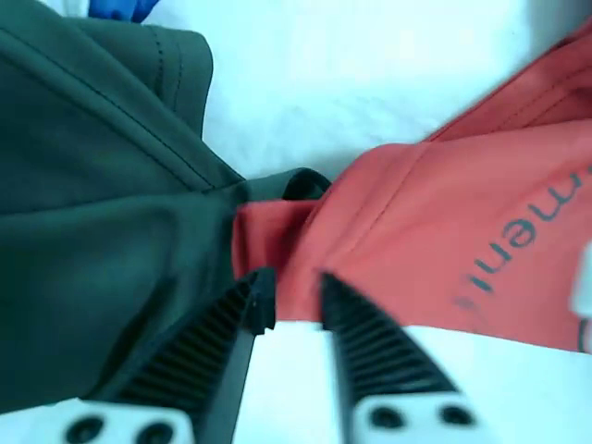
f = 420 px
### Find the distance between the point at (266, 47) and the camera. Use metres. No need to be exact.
0.16

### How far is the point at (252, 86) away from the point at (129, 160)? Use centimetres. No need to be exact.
6

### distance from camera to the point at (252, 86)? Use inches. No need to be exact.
7

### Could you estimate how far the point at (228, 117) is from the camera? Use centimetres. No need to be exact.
17

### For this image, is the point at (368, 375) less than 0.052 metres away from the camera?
No.

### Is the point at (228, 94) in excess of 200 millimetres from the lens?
No.

